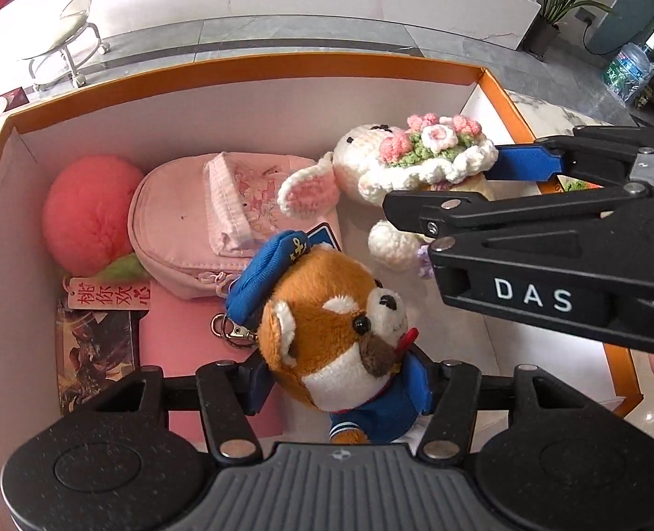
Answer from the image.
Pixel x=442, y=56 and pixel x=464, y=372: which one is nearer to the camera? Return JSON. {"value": "pixel x=464, y=372"}
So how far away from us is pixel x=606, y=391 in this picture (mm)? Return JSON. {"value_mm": 122}
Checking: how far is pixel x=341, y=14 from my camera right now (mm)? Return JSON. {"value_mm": 1079}
